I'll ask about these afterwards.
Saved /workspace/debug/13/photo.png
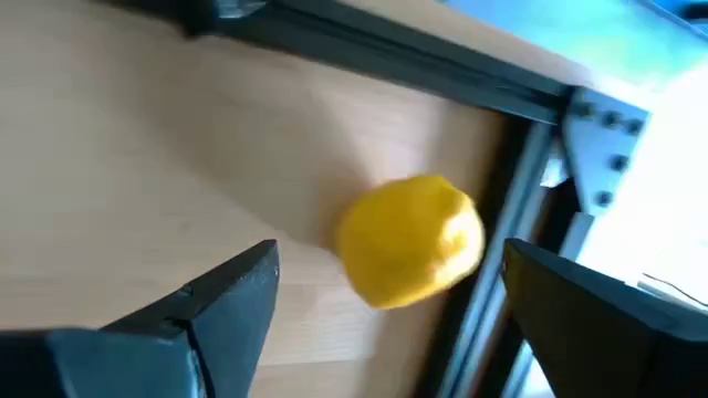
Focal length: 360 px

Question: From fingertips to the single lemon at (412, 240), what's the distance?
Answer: 2.2 cm.

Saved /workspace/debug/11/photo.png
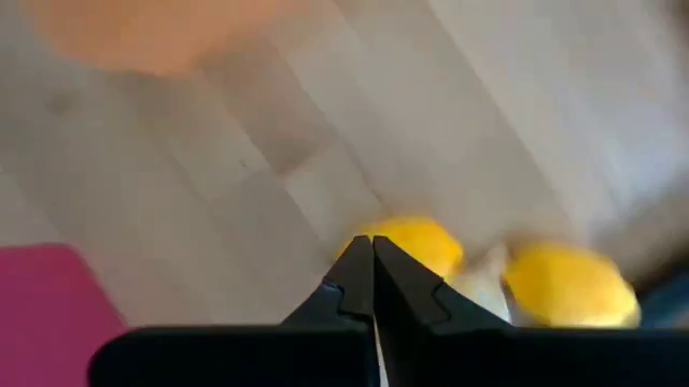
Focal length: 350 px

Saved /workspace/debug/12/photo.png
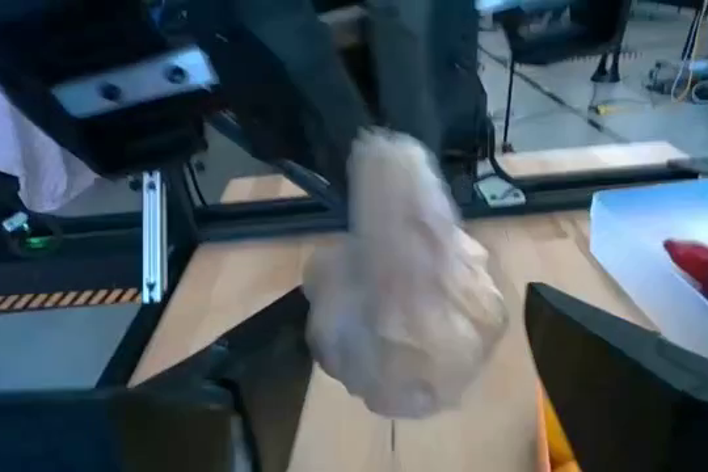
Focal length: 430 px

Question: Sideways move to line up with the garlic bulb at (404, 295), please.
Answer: Around 0.5 cm to the left.

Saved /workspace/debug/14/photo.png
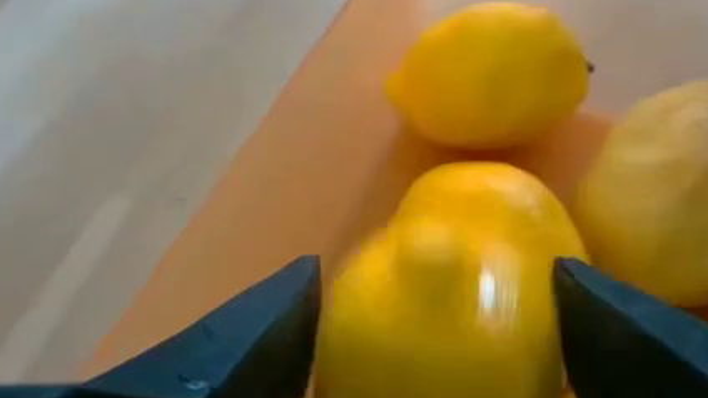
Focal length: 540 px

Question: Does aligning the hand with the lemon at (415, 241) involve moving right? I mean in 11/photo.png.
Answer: Yes

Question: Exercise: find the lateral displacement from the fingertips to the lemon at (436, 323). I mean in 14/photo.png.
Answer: Probably 0.3 cm to the left.

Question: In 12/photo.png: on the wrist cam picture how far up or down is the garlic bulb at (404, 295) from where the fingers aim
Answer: Jog 1.3 cm up.

